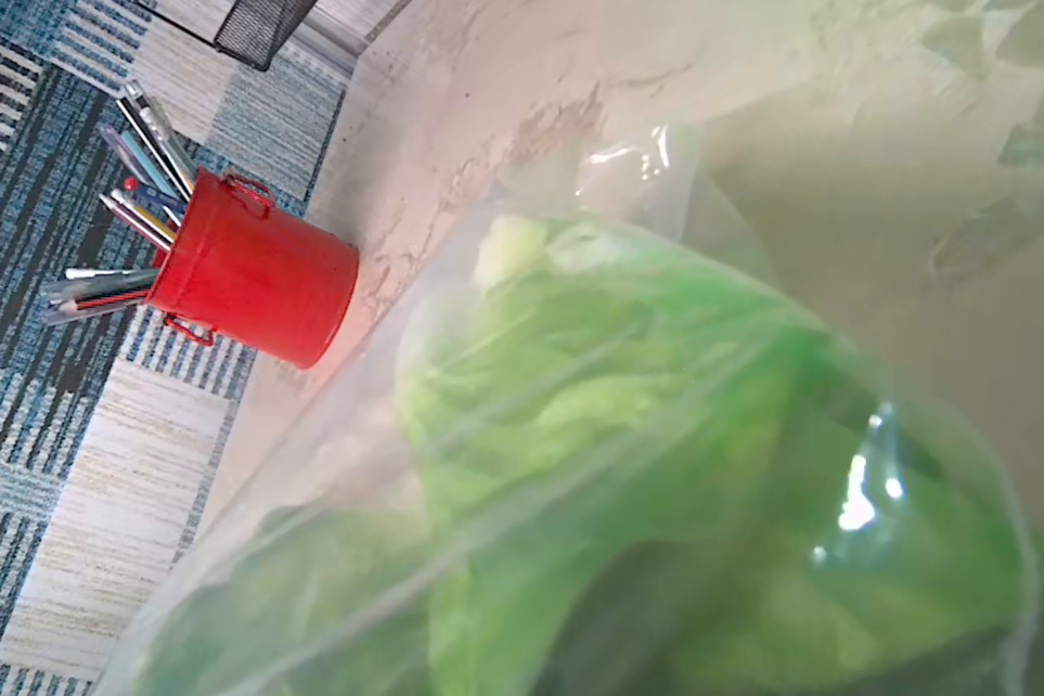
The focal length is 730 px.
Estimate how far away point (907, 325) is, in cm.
17.0
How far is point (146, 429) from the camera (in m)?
0.678
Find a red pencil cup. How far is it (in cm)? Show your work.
Pixel: (261, 275)
Endpoints: (233, 338), (284, 211)
Size in pixels = sqrt((284 - 233)**2 + (338 - 211)**2) = 137 px
Actual size ~ 8.5 cm
Depth = focal length * actual size / size in pixels = 730 * 8.5 / 137 = 45.3 cm
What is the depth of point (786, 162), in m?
0.218
